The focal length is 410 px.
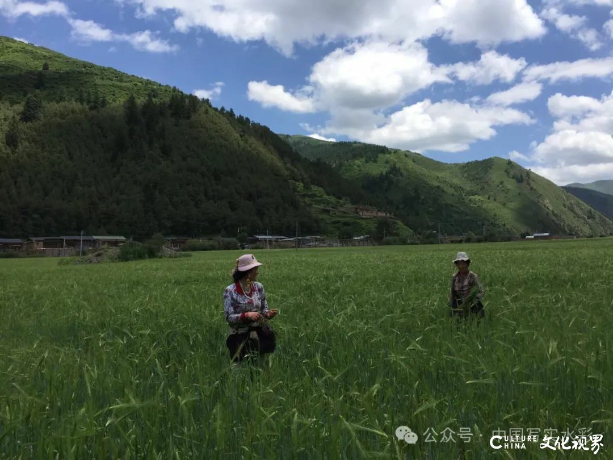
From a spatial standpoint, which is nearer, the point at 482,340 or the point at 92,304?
the point at 482,340

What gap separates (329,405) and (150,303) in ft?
27.4

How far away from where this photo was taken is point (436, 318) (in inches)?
303

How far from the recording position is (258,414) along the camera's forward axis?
11.5ft

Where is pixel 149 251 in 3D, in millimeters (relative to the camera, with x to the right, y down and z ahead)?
(-19725, 2746, 51906)

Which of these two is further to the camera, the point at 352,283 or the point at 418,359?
the point at 352,283

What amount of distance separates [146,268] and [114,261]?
65.3 feet

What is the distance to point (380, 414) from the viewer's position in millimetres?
3619

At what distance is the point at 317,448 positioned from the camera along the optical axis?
9.74 feet

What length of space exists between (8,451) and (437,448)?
322cm

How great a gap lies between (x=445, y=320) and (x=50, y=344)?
6738 millimetres

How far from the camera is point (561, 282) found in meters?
12.5

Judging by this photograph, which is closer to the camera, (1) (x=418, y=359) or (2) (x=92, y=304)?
(1) (x=418, y=359)

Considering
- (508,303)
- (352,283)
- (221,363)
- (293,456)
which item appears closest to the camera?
(293,456)

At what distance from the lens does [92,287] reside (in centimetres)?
1688

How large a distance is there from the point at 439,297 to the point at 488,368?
5.61 m

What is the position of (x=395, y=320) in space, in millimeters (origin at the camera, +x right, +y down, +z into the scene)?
(1599, 1619, 7387)

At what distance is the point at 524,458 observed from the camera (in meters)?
2.94

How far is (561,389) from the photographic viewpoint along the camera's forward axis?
3959 mm

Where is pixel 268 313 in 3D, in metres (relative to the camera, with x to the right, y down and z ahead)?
(-0.46, 1.03, 5.06)

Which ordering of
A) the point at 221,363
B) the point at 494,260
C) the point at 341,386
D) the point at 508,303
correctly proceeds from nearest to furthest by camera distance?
the point at 341,386 < the point at 221,363 < the point at 508,303 < the point at 494,260

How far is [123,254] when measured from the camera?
155ft

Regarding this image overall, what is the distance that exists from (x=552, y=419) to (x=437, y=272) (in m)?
14.6
